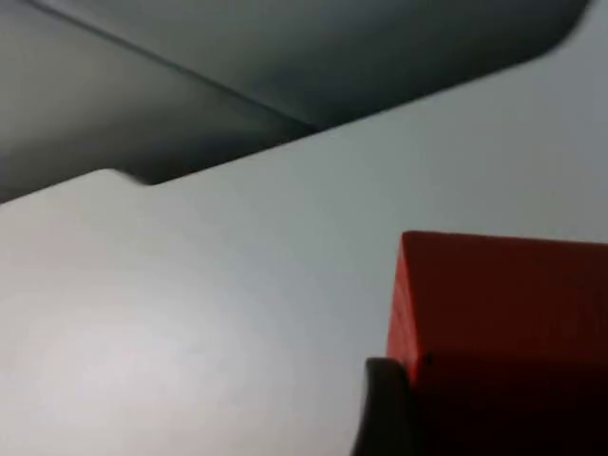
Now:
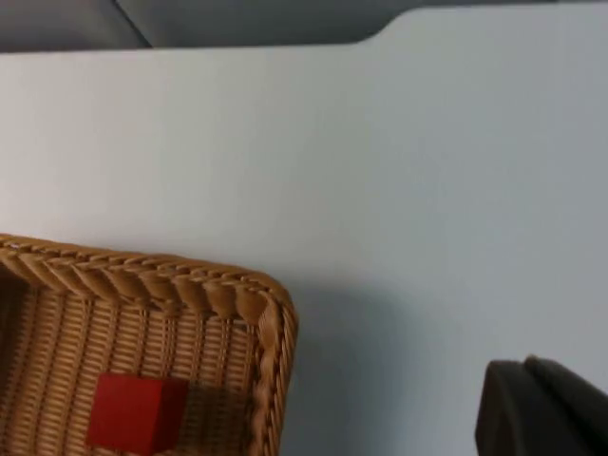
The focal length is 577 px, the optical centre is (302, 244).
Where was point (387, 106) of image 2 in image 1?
[596, 106]
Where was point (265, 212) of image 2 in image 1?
hidden
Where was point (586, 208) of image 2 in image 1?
out of view
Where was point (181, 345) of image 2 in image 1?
out of view
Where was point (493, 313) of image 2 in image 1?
out of view
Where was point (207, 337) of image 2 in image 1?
out of view
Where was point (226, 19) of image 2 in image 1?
[336, 46]
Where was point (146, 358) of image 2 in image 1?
out of view
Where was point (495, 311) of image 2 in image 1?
out of view
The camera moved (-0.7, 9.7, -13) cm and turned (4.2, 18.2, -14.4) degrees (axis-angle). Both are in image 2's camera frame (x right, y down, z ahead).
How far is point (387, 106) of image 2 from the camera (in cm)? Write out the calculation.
Match in image 1: (596, 106)
Lens distortion: small
With the camera's turn undone = (596, 106) rotated by (-4.2, -18.2, 14.4) degrees = (408, 209)
Parallax in y = 209 - 106 = 103 px
Pixels from centre = 209 - 244 = -35 px
Depth = (focal length * move down - pixels from centre * move ahead) / parallax = (577 * 9.7 - (-35) * (-13)) / 103 = (5596.9 - 455) / 103 = 5141.9 / 103 = 49.9 cm
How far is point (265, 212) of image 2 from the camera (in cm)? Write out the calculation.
Match in image 1: hidden, so can't triangulate
Depth by eye: about 50.0 cm
